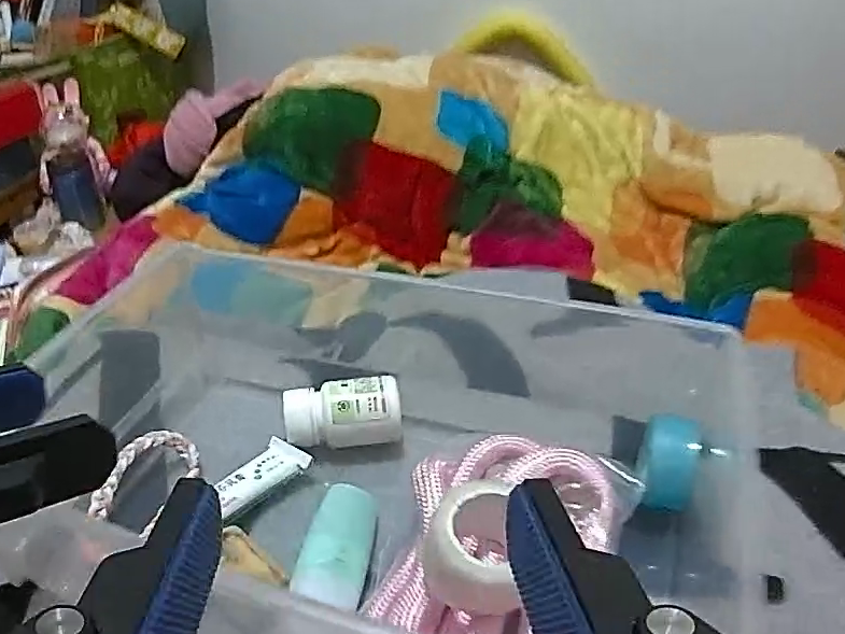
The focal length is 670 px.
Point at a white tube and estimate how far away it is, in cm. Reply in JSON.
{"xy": [259, 474], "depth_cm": 26.5}
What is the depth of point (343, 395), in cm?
27.9
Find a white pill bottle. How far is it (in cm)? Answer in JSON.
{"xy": [347, 412], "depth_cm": 27.7}
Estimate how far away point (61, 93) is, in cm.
112.1
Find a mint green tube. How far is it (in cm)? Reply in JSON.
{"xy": [335, 545], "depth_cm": 22.9}
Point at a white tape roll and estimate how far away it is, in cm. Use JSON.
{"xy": [475, 526], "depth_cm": 19.3}
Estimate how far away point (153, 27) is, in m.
1.582
